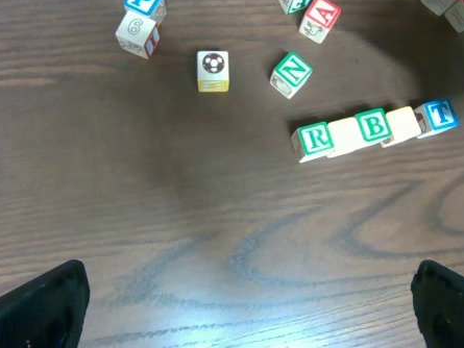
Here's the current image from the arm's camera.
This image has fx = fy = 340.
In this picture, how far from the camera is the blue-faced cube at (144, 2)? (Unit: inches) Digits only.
13

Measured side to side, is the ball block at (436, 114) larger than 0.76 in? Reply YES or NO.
YES

